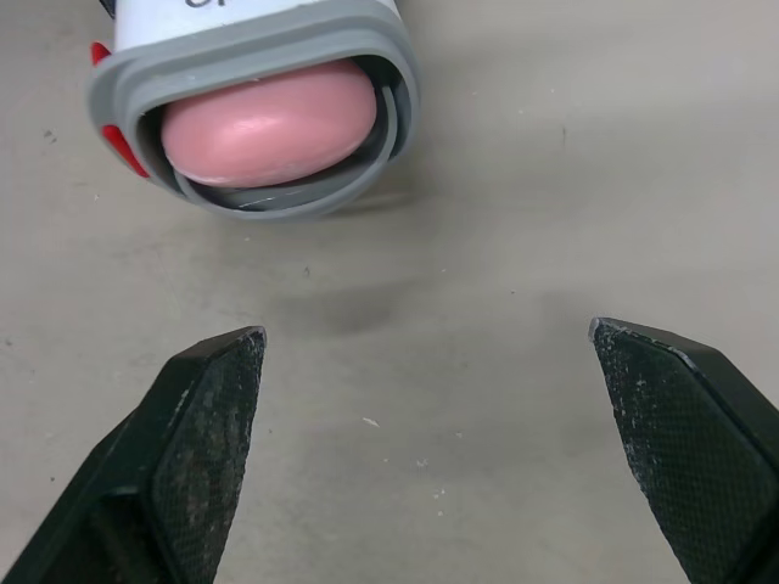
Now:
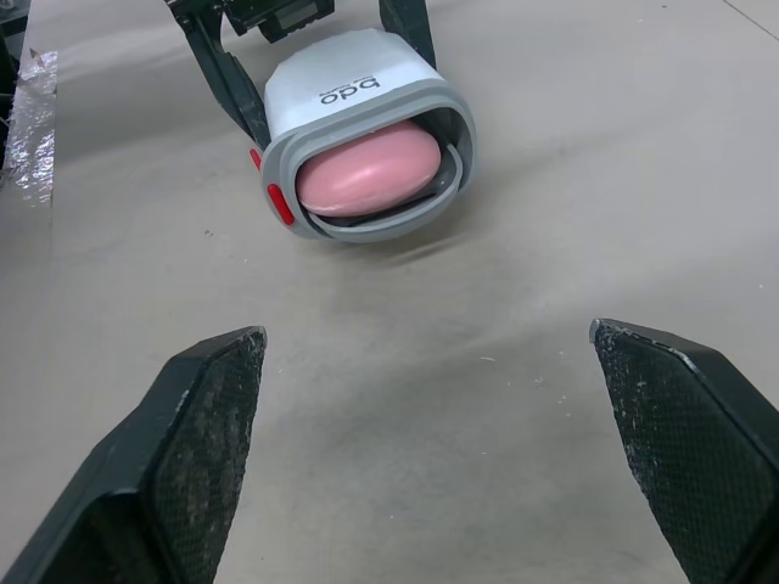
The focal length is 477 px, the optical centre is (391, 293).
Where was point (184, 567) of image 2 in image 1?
on the gripper
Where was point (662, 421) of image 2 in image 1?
on the gripper
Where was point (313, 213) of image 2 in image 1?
moved
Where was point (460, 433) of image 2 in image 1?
[303, 524]
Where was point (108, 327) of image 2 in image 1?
out of view
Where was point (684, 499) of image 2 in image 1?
on the gripper
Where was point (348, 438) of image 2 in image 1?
hidden
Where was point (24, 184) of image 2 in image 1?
out of view
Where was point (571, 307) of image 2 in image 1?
[483, 393]
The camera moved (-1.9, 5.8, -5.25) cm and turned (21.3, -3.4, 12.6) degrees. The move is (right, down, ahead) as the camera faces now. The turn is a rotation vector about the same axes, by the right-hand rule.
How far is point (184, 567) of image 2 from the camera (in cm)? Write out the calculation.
Same point in image 1: it moves with the camera, so can't triangulate
Estimated depth ≈ 6.1 cm
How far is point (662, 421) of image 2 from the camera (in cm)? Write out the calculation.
Same point in image 1: it moves with the camera, so can't triangulate
Estimated depth ≈ 7.6 cm
